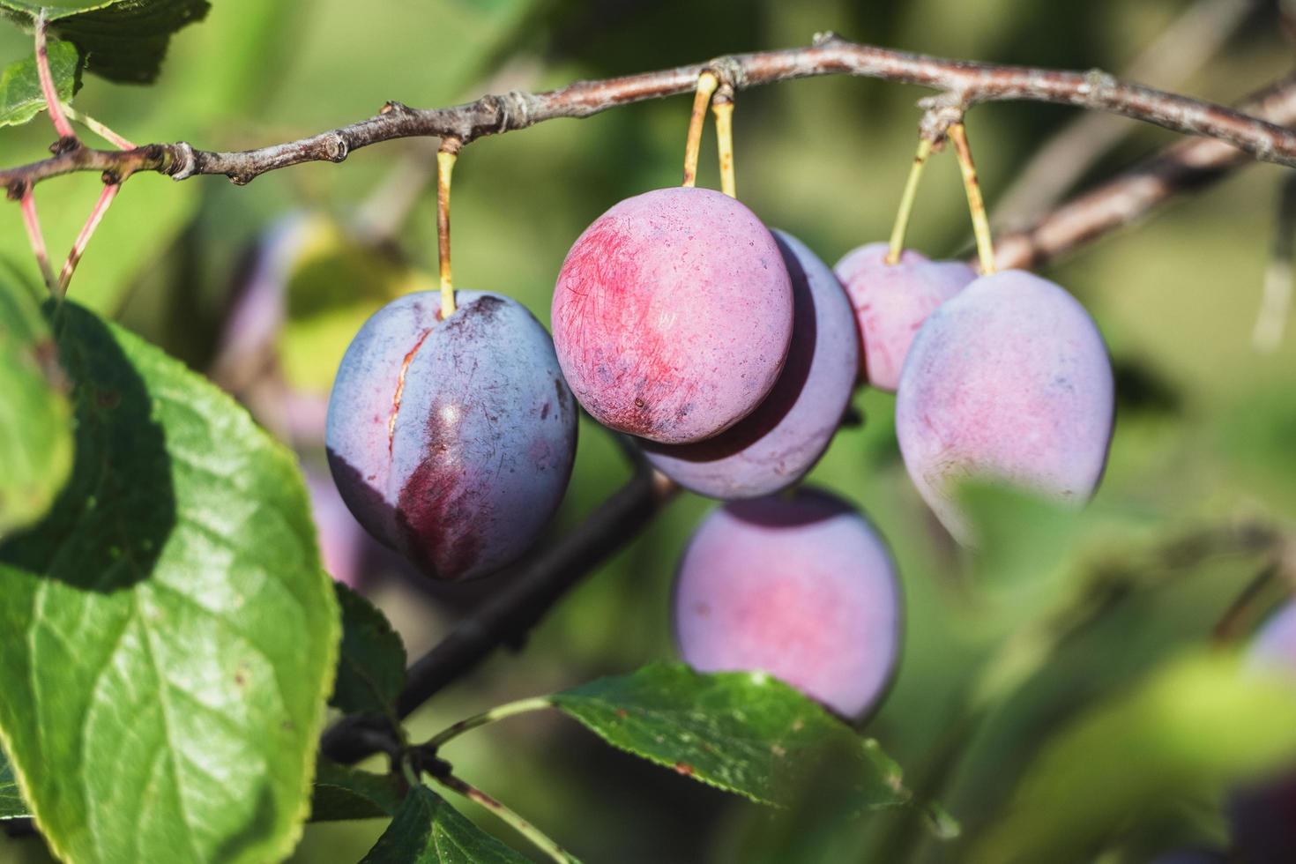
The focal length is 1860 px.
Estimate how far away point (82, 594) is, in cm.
21.9
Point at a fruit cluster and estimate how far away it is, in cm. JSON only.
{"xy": [722, 416], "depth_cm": 24.8}
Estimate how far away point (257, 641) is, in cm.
22.0
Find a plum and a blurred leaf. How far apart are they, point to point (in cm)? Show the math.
Plum: at (452, 432), depth ≈ 24.8 cm
Blurred leaf: at (731, 733), depth ≈ 27.0 cm
Gap in the image plane ≈ 5.8 cm
Depth gap = 27.0 - 24.8 = 2.2 cm
Straight-line distance = √(gap in the image plane² + depth gap²) = √(5.8² + 2.2²) = 6.2 cm
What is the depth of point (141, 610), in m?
0.22
